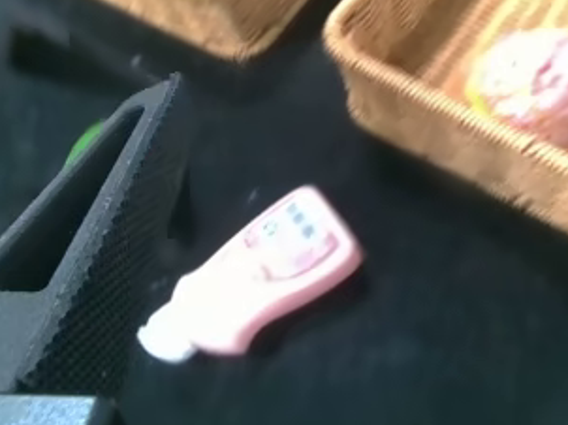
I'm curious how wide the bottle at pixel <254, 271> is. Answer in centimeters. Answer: 4.7 cm
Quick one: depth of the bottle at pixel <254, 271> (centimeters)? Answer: 30.9 cm
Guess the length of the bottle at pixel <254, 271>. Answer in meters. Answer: 0.116 m
